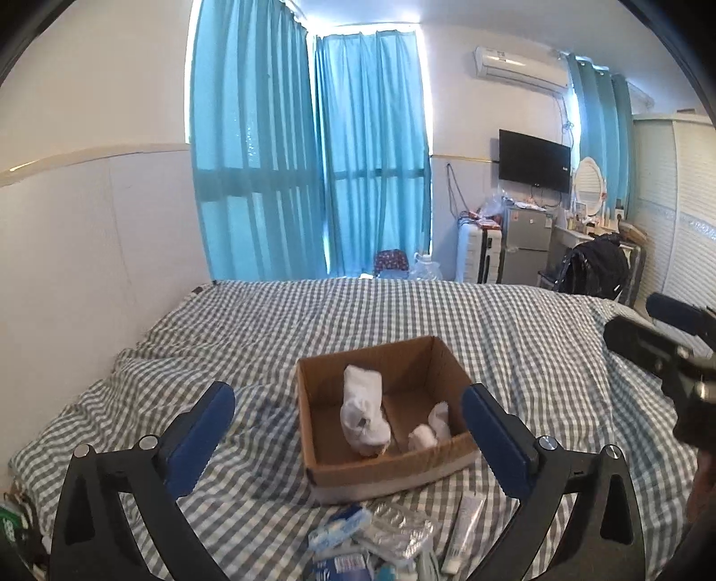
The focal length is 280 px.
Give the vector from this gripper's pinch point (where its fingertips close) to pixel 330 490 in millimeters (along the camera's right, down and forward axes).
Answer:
(-17, 156, 109)

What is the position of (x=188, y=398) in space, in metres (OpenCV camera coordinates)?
(-0.275, 0.160, 0.400)

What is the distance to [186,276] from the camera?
0.728 m

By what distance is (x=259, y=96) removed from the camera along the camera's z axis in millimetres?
1053

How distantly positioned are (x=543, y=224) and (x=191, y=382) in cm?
217.1

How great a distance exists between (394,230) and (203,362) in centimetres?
211.4

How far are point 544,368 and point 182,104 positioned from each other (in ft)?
3.803

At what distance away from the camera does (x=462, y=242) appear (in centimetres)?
189.2

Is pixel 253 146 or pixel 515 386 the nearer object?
pixel 515 386

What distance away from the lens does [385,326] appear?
0.586m

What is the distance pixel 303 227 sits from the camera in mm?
1813

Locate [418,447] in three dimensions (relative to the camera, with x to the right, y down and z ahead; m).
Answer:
(0.089, 0.177, 0.305)

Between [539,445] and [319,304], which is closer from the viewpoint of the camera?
[539,445]

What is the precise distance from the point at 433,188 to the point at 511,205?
65.1 cm

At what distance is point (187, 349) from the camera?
52.4 cm

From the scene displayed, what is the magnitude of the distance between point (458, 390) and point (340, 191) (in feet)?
7.103

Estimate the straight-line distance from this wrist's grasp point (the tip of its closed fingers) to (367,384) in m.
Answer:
0.241

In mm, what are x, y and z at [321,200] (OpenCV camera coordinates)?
(-213, -874, 2174)

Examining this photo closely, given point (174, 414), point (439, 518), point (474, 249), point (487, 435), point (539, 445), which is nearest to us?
point (539, 445)

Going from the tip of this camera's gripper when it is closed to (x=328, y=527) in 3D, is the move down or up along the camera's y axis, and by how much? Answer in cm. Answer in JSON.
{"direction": "down", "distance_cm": 18.9}

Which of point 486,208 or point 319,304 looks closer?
point 319,304

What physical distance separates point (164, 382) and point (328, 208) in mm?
2087

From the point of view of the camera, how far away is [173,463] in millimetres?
58

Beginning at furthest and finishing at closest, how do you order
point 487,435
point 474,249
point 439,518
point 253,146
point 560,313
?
1. point 474,249
2. point 253,146
3. point 560,313
4. point 439,518
5. point 487,435

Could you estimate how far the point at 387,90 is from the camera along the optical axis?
1.764m

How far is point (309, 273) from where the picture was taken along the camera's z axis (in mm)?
1943

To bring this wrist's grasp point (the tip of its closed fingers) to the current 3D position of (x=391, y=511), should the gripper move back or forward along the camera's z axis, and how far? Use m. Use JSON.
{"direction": "forward", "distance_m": 0.119}
